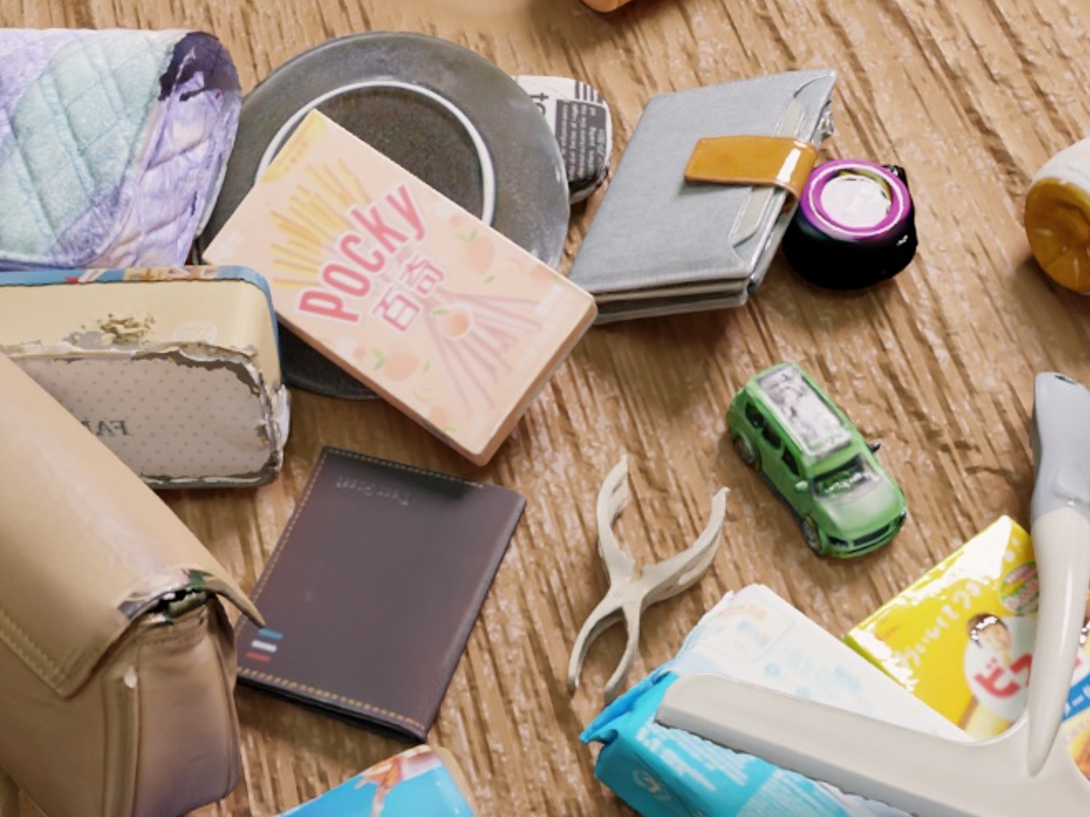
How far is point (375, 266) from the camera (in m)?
0.65
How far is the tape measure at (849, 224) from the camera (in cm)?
69.1
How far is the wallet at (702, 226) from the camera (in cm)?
68.8
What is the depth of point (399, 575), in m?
0.64
